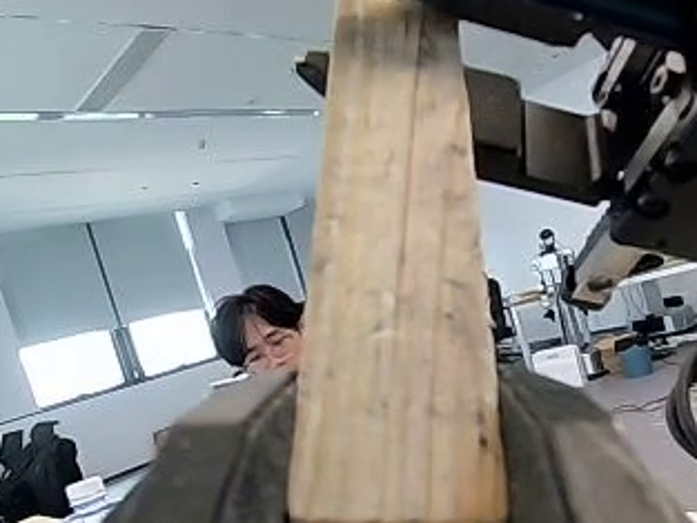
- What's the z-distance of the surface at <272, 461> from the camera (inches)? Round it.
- Approximately 3 inches.
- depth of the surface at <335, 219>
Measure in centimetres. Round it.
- The depth is 12 centimetres.
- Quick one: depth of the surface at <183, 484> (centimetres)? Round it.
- 7 centimetres, roughly.
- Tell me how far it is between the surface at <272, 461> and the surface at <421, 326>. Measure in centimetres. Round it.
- Best guess: 3 centimetres.
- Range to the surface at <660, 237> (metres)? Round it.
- Around 0.18 metres.
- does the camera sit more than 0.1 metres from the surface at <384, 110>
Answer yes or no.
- yes
